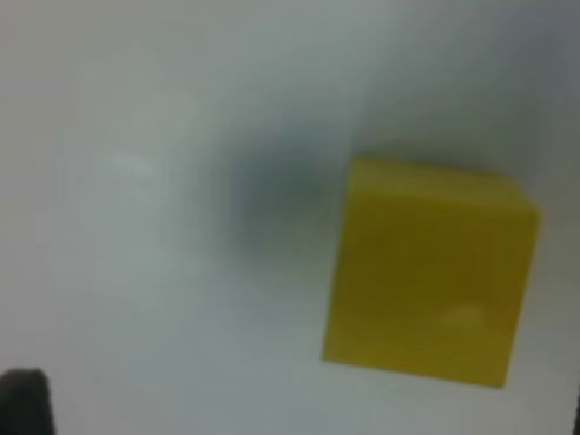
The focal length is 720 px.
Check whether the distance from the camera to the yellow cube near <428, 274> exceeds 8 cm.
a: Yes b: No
a: Yes
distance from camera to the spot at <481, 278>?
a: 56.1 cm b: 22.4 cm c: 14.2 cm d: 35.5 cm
c: 14.2 cm
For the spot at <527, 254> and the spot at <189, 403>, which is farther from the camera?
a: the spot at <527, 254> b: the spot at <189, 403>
b: the spot at <189, 403>
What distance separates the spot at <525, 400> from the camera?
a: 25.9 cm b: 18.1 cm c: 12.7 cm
b: 18.1 cm
